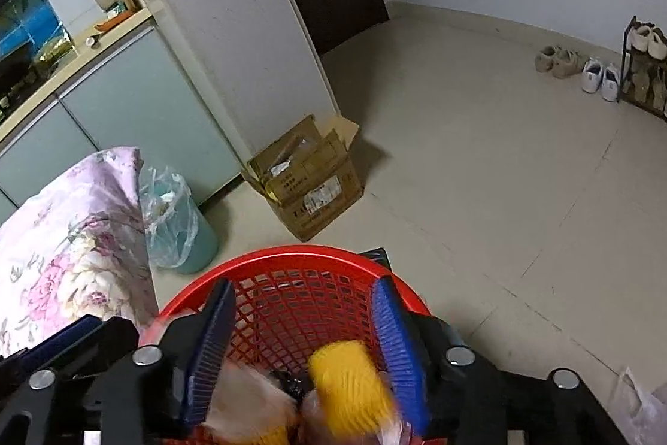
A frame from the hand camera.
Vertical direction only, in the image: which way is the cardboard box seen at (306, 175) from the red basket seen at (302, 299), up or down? up
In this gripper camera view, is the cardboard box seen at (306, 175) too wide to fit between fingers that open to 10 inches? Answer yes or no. yes
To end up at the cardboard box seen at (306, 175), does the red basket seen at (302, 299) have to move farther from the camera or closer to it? farther
